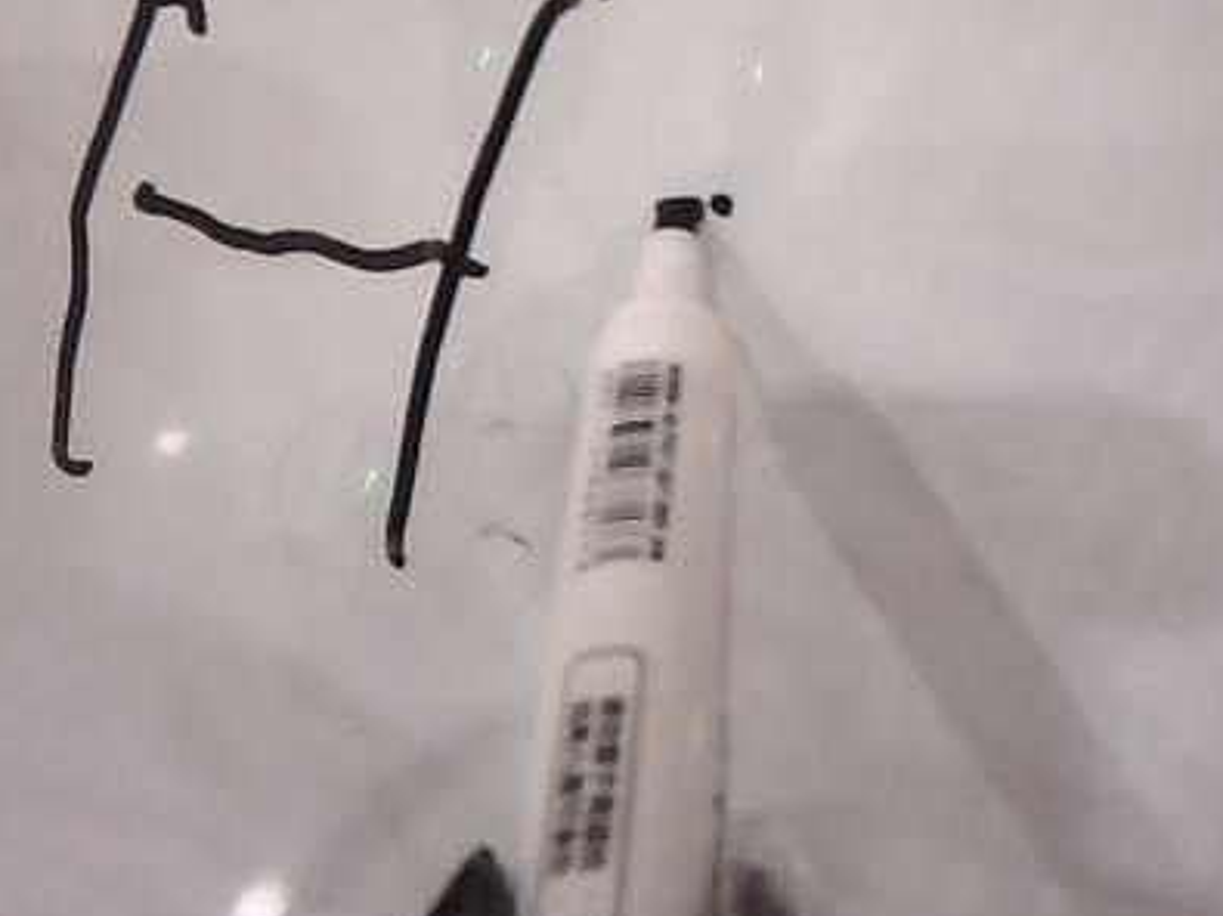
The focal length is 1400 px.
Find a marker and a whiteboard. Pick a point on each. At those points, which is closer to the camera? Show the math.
Marker: pixel (626, 772), depth ≈ 10.1 cm
Whiteboard: pixel (1168, 29), depth ≈ 13.8 cm
Compare the depths: 10.1 < 13.8
Closer to the camera: marker
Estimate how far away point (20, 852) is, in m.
0.240
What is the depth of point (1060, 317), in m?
0.150
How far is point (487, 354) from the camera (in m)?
0.176
